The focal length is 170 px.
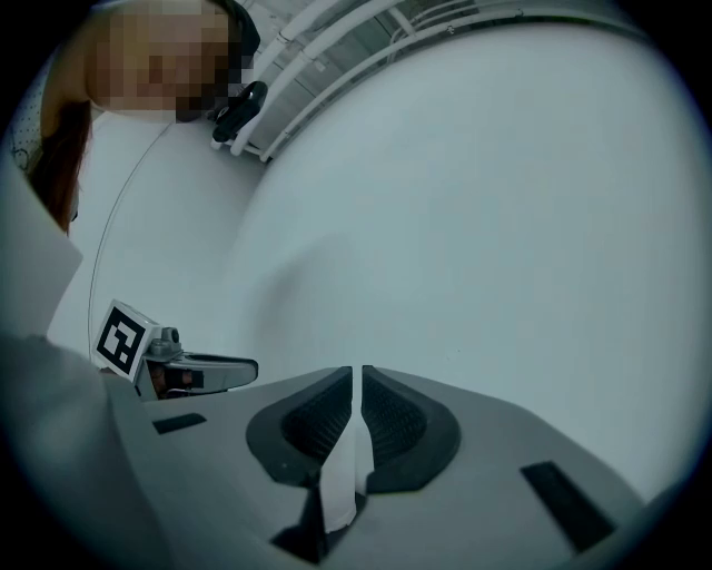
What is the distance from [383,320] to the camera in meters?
0.157

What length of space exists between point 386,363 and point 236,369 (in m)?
0.149

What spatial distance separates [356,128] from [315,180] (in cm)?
17.5

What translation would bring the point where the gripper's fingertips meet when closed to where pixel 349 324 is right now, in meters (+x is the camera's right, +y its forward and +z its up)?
(-0.001, 0.074, 0.008)

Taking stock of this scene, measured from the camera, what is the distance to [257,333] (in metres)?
0.324

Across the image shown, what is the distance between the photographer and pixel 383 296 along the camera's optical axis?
0.165 meters

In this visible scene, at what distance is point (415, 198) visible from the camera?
0.562 feet

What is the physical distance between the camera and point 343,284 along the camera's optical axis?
20.3 centimetres

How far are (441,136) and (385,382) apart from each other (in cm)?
28.5

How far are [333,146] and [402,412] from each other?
536 mm

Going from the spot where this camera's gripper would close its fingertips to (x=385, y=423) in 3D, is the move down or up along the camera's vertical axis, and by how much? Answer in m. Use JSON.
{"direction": "down", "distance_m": 0.023}

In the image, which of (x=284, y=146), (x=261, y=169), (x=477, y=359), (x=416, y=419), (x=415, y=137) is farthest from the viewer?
(x=261, y=169)

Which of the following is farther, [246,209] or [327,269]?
[246,209]

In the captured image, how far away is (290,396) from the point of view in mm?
63

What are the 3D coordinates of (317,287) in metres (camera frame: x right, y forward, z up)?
(-0.056, 0.233, -0.006)

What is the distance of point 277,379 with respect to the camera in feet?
0.786

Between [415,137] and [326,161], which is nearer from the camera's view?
[415,137]

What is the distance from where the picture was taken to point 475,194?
0.425 ft

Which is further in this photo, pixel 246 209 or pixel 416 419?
pixel 246 209

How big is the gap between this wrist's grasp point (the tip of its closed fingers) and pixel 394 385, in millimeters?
41

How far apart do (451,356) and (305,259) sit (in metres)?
0.246

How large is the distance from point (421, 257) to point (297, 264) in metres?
0.215

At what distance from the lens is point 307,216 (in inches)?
12.56

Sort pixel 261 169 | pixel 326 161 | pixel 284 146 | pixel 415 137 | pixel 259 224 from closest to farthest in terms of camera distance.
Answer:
pixel 415 137 → pixel 326 161 → pixel 259 224 → pixel 284 146 → pixel 261 169

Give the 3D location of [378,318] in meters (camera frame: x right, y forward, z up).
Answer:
(0.021, 0.161, -0.034)

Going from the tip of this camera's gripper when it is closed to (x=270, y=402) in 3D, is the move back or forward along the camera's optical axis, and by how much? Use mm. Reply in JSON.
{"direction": "back", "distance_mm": 50}

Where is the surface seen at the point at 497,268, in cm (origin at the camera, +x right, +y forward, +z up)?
(10.8, 10.7, 1.1)
